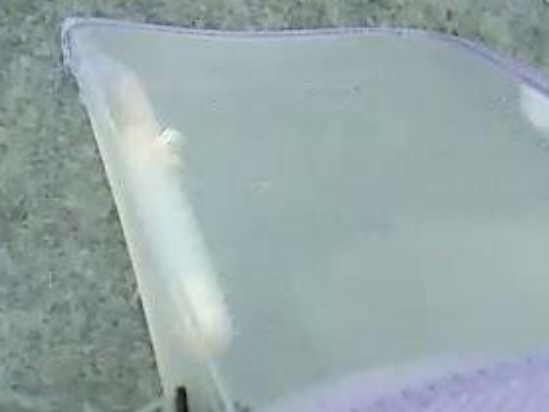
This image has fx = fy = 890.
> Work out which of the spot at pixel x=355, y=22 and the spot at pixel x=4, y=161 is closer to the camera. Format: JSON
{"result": "spot at pixel x=4, y=161"}
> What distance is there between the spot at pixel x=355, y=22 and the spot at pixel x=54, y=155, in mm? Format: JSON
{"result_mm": 119}
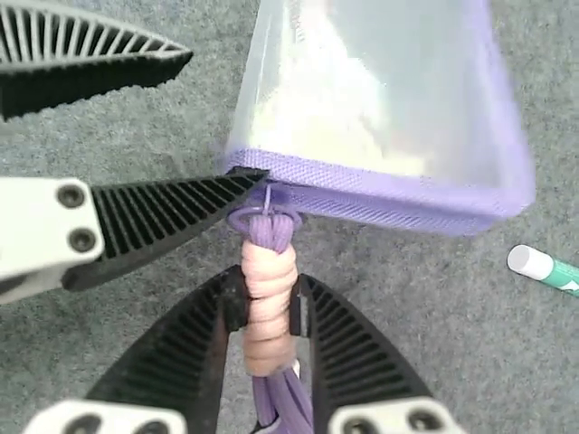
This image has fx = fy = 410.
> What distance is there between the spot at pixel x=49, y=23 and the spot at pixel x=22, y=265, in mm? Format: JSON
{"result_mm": 72}
